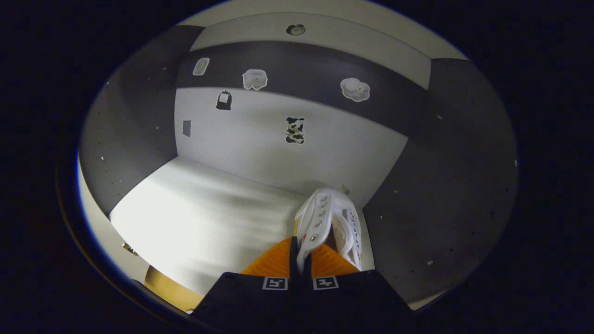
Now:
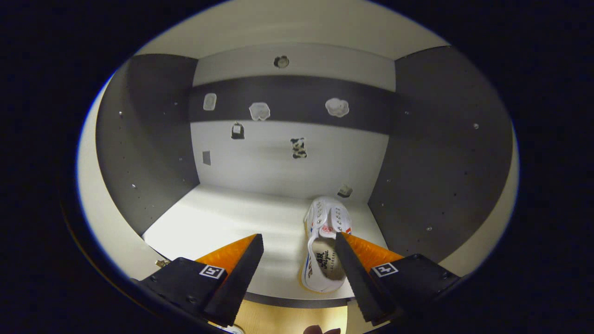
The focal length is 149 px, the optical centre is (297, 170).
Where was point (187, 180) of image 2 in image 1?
[161, 152]
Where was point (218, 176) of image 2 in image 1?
[197, 150]
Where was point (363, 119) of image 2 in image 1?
[383, 111]
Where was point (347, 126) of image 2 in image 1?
[362, 115]
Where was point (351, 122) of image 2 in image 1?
[368, 111]
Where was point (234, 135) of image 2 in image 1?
[219, 105]
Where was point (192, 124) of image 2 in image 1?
[178, 90]
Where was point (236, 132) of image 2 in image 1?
[223, 101]
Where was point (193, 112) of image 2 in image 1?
[182, 77]
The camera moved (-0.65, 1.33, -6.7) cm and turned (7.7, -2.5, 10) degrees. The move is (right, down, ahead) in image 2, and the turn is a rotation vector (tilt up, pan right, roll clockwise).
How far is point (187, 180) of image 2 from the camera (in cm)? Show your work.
In image 1: (161, 152)
Lens distortion: too large to triangulate
Depth by eye: about 33.4 cm
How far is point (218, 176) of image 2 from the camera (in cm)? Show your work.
In image 1: (197, 150)
Lens distortion: too large to triangulate
Depth by eye: about 37.8 cm
